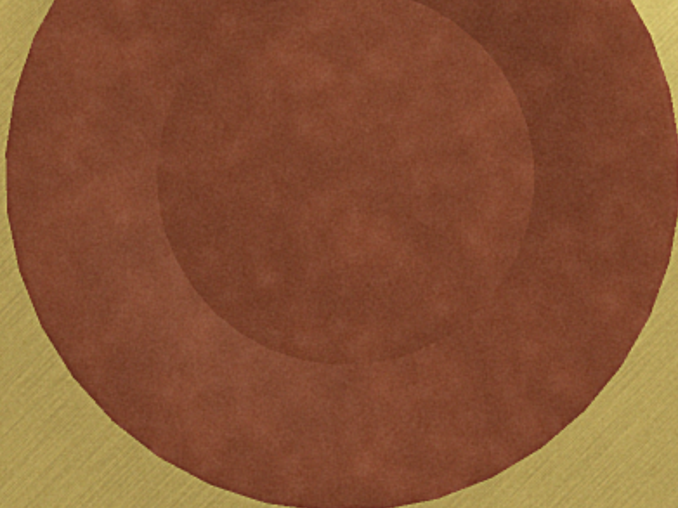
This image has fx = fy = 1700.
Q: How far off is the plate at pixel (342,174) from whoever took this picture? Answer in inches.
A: 23
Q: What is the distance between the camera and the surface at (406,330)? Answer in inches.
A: 24
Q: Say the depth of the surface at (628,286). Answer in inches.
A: 23
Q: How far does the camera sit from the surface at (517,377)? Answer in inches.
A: 23
